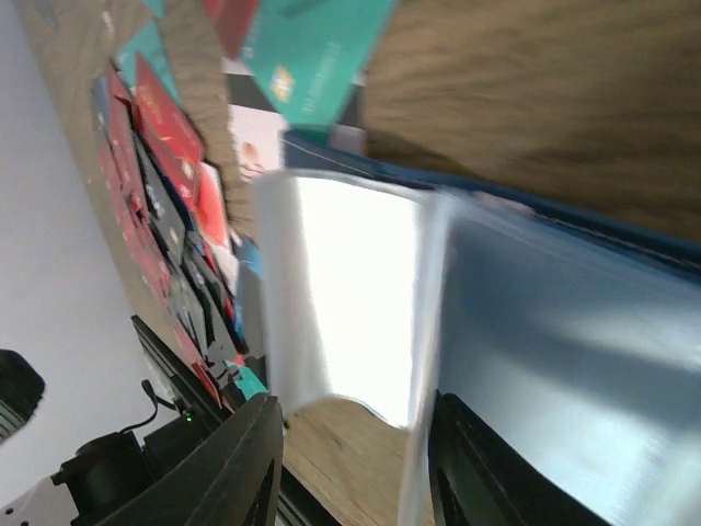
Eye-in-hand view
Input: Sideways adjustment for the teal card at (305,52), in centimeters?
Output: left: 1.7 centimetres
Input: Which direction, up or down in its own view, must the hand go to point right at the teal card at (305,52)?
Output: up
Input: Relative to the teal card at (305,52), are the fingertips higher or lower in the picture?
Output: lower
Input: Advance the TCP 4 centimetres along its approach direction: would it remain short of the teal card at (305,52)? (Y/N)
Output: Y
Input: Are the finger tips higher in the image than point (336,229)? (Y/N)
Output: N
